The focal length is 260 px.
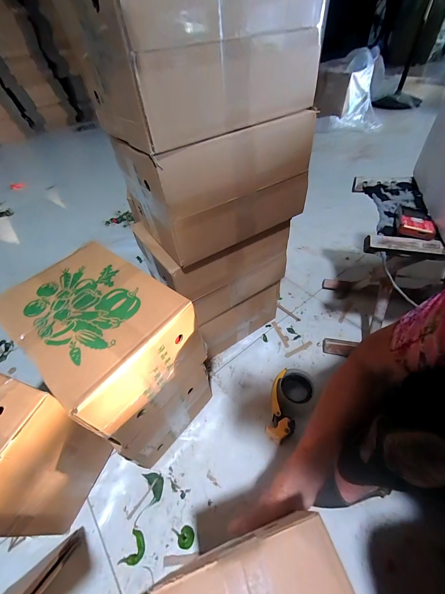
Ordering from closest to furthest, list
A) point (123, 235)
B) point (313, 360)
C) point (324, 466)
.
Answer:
1. point (324, 466)
2. point (313, 360)
3. point (123, 235)

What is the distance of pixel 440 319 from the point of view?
0.251m

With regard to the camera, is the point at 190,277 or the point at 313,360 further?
the point at 313,360

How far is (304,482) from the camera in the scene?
0.370 metres

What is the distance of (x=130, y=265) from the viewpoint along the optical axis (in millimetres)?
487

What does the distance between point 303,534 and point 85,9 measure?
601 mm

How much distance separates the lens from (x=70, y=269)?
49.0 centimetres

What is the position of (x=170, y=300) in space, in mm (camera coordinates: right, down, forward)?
(-83, 5, 413)

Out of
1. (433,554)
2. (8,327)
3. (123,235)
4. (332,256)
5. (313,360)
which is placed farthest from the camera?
(123,235)

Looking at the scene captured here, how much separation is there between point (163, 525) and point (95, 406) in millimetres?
365

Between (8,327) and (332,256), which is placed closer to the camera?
(8,327)

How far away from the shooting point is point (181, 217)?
38.8 centimetres

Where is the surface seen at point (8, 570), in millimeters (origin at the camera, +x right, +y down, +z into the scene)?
(-402, 513, 485)

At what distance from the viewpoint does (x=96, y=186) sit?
1544 millimetres

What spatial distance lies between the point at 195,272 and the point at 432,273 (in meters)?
0.751

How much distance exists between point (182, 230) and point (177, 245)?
0.029m

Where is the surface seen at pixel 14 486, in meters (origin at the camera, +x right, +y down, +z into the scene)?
(-0.307, 0.280, 0.381)

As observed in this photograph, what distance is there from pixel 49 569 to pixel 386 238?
759 mm

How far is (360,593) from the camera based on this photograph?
0.448 m

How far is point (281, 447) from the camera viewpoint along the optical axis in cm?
57.1

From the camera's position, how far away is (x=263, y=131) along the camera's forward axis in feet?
1.311

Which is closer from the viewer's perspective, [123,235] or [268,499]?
[268,499]

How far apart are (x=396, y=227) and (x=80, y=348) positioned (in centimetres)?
60.0
